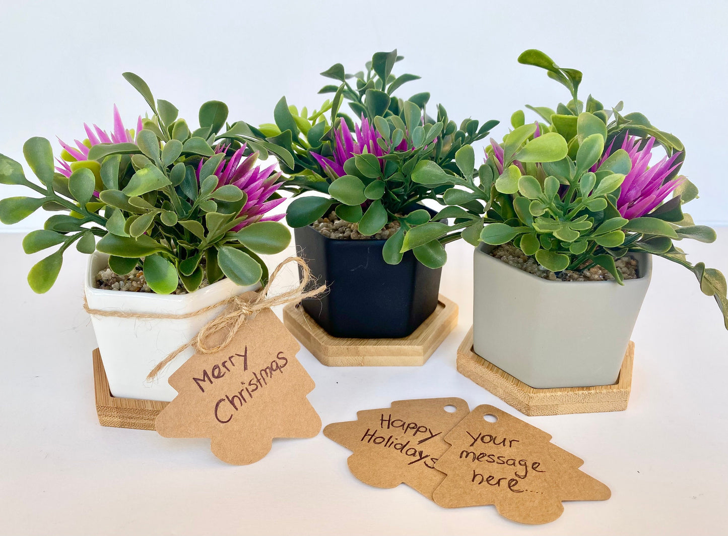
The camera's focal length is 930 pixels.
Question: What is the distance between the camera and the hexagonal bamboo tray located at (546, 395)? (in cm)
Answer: Around 42.8 cm

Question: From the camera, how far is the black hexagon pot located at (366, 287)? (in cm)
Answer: Around 44.9 cm

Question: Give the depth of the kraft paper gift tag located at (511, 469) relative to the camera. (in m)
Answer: Around 0.399 m

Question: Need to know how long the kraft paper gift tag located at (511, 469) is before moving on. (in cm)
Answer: Around 7.1 cm

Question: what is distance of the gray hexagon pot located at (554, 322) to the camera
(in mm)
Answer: Around 412 mm

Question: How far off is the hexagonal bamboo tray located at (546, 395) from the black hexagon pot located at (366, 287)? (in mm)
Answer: Around 98 mm

